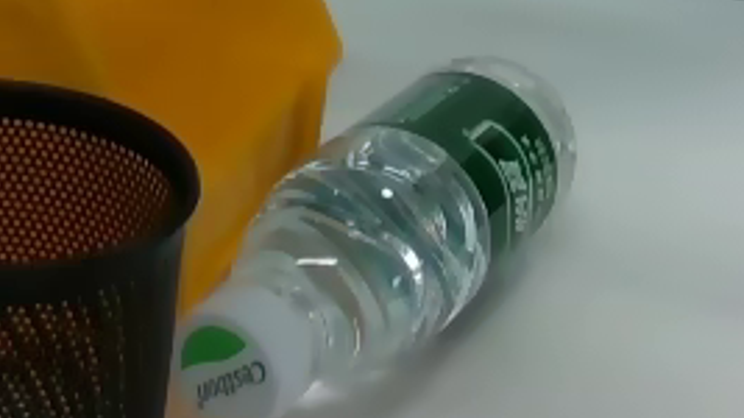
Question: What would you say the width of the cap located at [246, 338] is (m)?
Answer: 0.032

